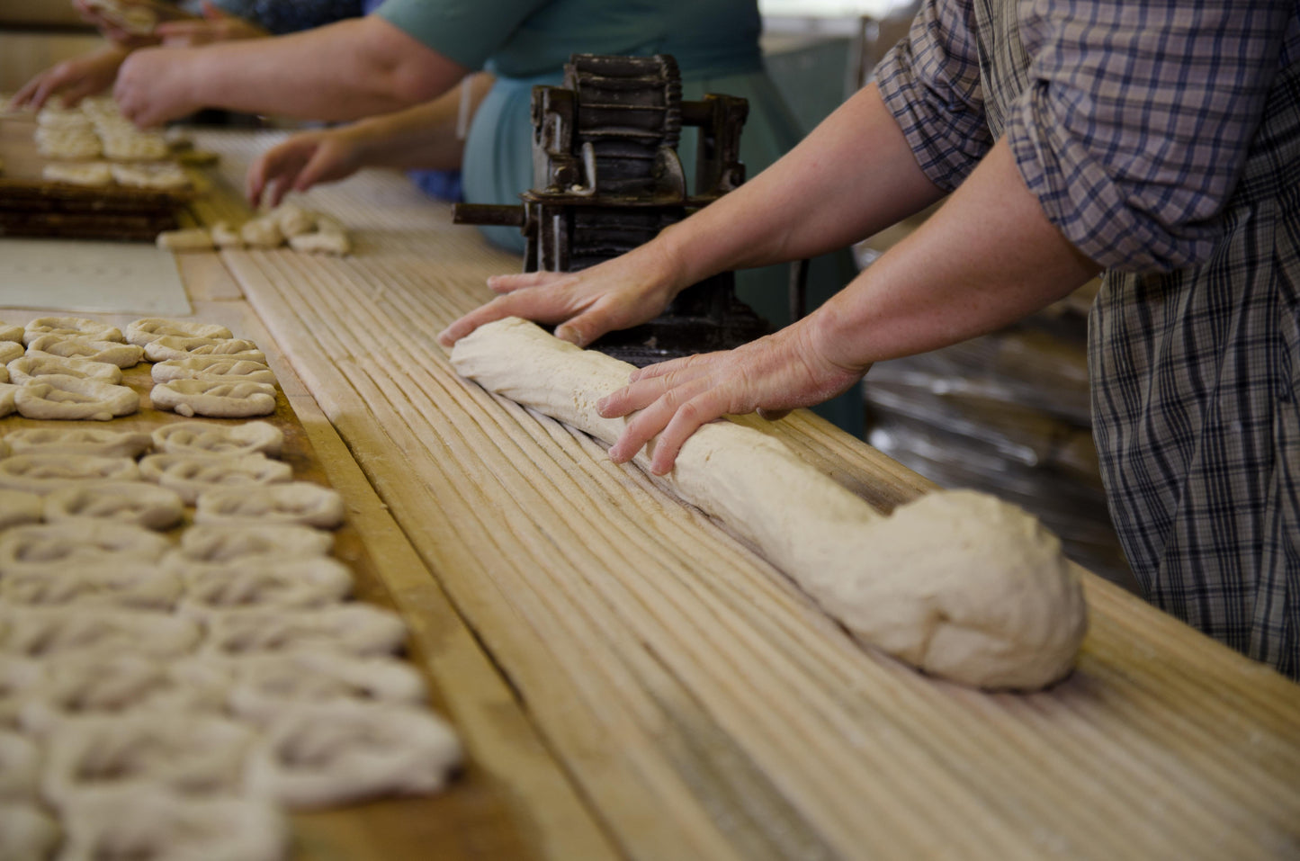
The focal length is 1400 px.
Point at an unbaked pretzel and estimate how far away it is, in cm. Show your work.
Position in the image: (353, 755)
Edge pixels: (248, 765), (459, 747)
Span in the image = √((459 - 248)² + (765 - 747)²) = 212 px
Real span ≈ 10.4 cm
Distance = focal length · real span / span in the image = 1400 · 10.4 / 212 = 68.7 cm
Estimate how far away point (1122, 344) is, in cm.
107.8
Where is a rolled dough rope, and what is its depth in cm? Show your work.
Position in the image: (831, 537)
Edge pixels: (461, 340), (1075, 651)
Span in the image = √((1075 - 461)² + (651 - 340)²) = 688 px
Real span ≈ 40.1 cm
Distance = focal length · real span / span in the image = 1400 · 40.1 / 688 = 81.6 cm
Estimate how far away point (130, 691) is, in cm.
71.2
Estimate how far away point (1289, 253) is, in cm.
96.1
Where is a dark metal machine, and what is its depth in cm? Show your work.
Position in the image: (628, 190)
Edge pixels: (581, 55), (685, 354)
Span in the image = √((685 - 581)² + (354 - 55)²) = 317 px
Real span ≈ 29.5 cm
Distance = focal length · real span / span in the image = 1400 · 29.5 / 317 = 130.3 cm
